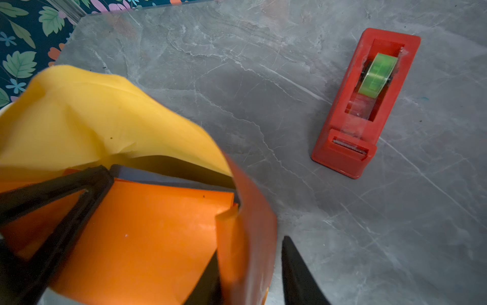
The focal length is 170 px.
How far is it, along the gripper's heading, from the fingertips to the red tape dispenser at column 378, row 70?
Around 5.0 inches.
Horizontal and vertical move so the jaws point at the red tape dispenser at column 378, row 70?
5.0 inches to the right / 3.0 inches up.
